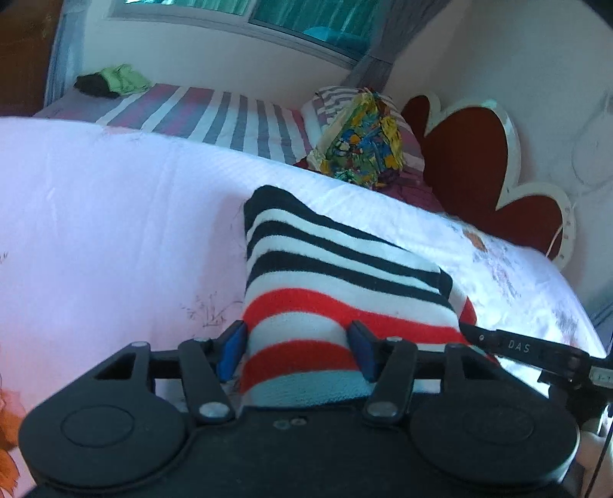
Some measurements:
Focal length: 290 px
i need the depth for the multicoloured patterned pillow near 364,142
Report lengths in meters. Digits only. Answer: 1.072
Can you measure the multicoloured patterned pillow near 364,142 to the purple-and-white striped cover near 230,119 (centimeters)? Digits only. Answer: 59.1
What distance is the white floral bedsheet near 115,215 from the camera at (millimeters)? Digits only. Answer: 199
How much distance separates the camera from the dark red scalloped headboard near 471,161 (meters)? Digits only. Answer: 1.083
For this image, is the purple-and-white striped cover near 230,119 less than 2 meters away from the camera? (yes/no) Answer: yes
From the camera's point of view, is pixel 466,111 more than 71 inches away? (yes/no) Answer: no
